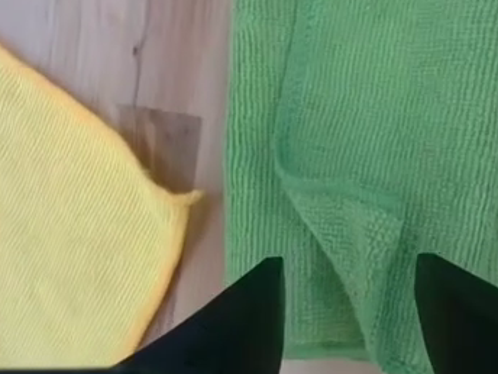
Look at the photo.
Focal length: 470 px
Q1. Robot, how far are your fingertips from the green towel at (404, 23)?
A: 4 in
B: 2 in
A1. A

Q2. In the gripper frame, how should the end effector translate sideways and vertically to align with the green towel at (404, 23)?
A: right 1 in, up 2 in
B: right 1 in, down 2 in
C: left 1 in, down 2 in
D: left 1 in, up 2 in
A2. A

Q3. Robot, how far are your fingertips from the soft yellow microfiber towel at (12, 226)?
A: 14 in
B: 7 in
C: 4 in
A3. B

